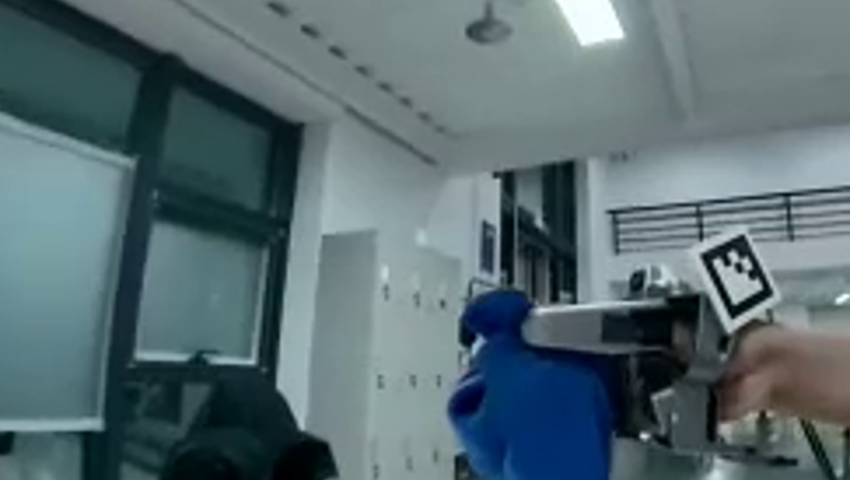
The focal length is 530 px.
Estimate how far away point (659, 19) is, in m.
2.32
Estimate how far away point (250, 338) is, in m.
2.86
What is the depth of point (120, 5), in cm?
203.9
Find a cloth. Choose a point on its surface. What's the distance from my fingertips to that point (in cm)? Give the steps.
Where the fingertips would meet: pixel (509, 475), depth ≈ 11.0 cm
Cloth: pixel (522, 408), depth ≈ 32.3 cm
Ahead = object depth − fingertip depth = 32.3 − 11.0 = 21.3 cm
Right of the fingertips ≈ 2.3 cm
Down from the fingertips ≈ 5.8 cm
Straight-line distance = √(ahead² + right² + down²) = √(21.3² + 2.3² + 5.8²) = 22.2 cm
